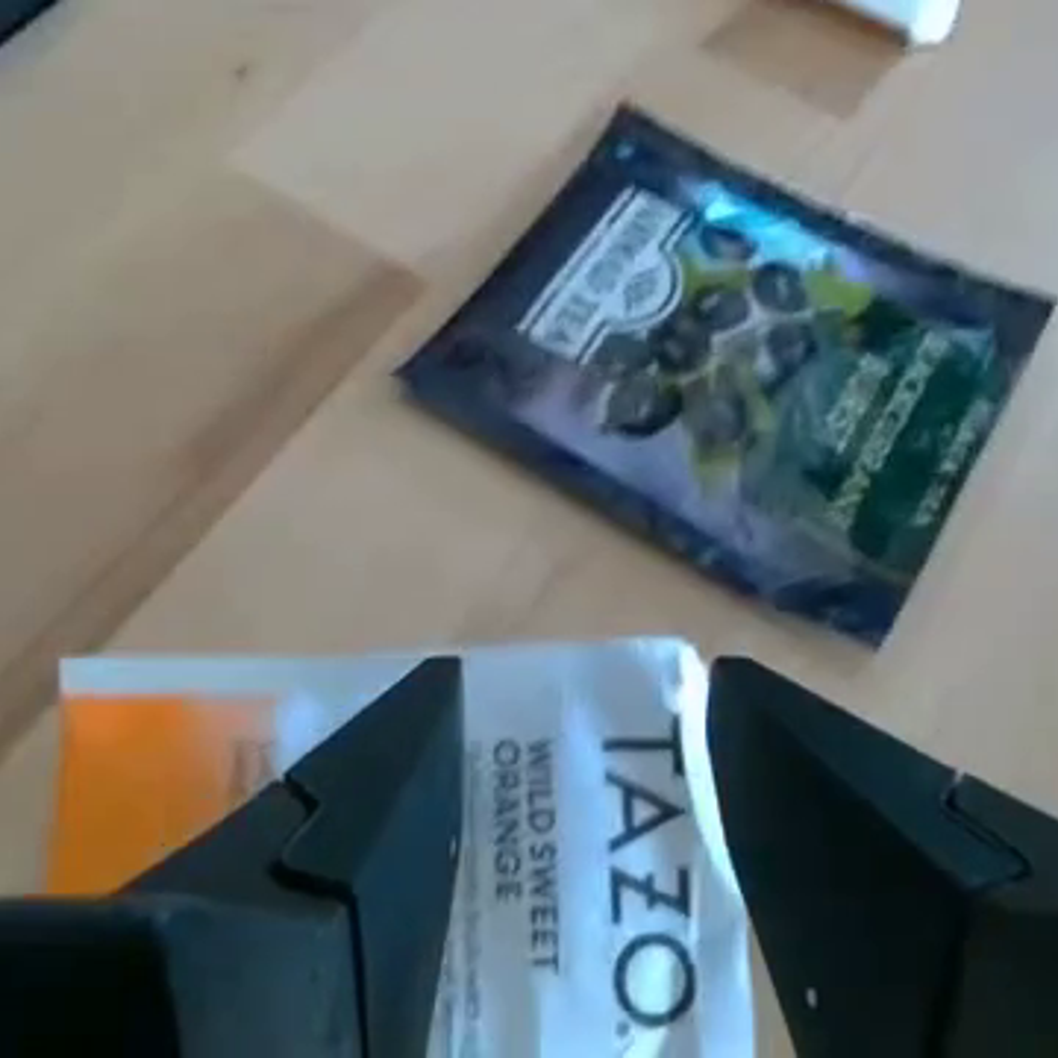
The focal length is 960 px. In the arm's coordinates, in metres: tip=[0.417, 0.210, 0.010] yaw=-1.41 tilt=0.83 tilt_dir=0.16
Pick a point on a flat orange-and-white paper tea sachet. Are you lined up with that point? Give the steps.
Flat orange-and-white paper tea sachet: pixel (565, 839)
Where the gripper would land if lowered vertically: (600, 715)
Gap right in the picture ≈ -0.004 m
Gap up in the picture ≈ -0.014 m
Picture right, in the arm's axes = (cos(yaw), sin(yaw)) = (cos(-1.41), sin(-1.41)) = (0.160, -0.987)
Picture up, in the arm's axes = (-sin(yaw), cos(yaw)) = (0.987, 0.160)
Move = gap right × picture right + gap up × picture up = -0.004 × (0.160, -0.987) + (-0.014) × (0.987, 0.160) = (-0.014, 0.002) m
Target = tip + move = (0.417, 0.210) + (-0.014, 0.002) = (0.403, 0.212) m
Distance to move = √((-0.014)² + 0.002²) = 0.014 m
Lined up (within 0.02 m)? 0.014 < 0.02, so yes
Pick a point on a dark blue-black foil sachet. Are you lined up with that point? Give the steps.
Dark blue-black foil sachet: pixel (747, 371)
Where the gripper would land if lowered vertically: (600, 715)
Gap right in the picture ≈ 0.023 m
Gap up in the picture ≈ 0.051 m
Picture right, in the arm's axes = (cos(yaw), sin(yaw)) = (cos(-1.41), sin(-1.41)) = (0.160, -0.987)
Picture up, in the arm's axes = (-sin(yaw), cos(yaw)) = (0.987, 0.160)
Move = gap right × picture right + gap up × picture up = 0.023 × (0.160, -0.987) + 0.051 × (0.987, 0.160) = (0.054, -0.015) m
Target = tip + move = (0.417, 0.210) + (0.054, -0.015) = (0.471, 0.195) m
Distance to move = √(0.054² + (-0.015)²) = 0.056 m
Lined up (within 0.02 m)? 0.056 ≥ 0.02, so no
